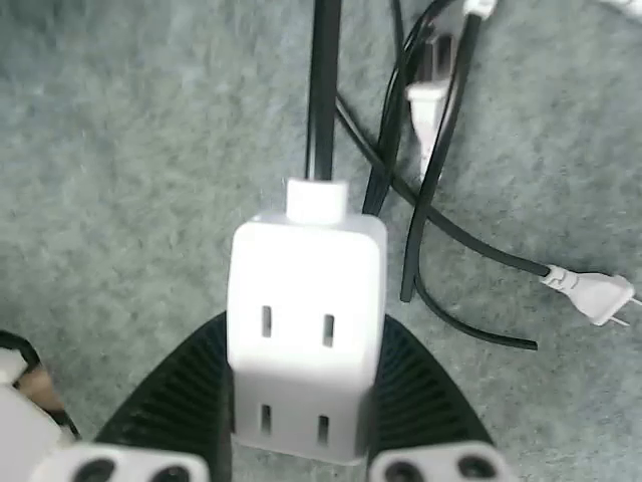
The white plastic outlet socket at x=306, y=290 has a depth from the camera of 0.100m.
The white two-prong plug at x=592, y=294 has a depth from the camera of 0.212m.
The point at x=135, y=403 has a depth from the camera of 0.087m.
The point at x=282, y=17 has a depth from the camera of 0.169m.
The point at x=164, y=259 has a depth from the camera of 0.214m.
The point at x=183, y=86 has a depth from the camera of 0.180m.
